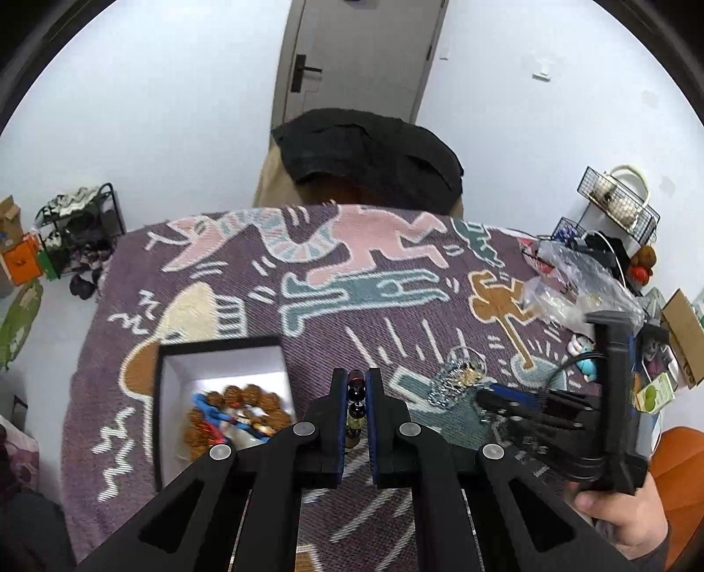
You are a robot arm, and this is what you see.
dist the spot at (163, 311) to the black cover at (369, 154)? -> About 53.4cm.
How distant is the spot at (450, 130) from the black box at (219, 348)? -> About 151.5cm.
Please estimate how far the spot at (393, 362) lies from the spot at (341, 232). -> About 22.2cm.
